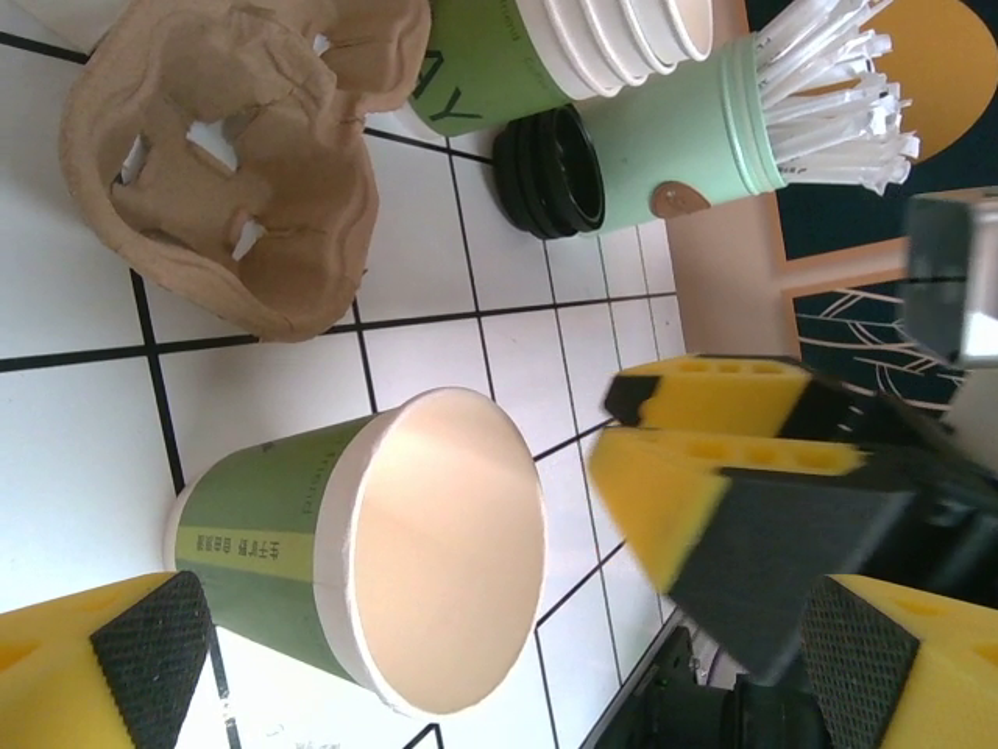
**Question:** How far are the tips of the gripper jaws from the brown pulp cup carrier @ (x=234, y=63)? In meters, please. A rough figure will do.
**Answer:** Straight-line range from the fingertips to the brown pulp cup carrier @ (x=234, y=63): 0.22 m.

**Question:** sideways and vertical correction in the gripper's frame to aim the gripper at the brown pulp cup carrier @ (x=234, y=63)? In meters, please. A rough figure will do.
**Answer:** In the gripper frame, pointing the fingers straight at the brown pulp cup carrier @ (x=234, y=63) calls for a shift of 0.10 m to the left and 0.08 m up.

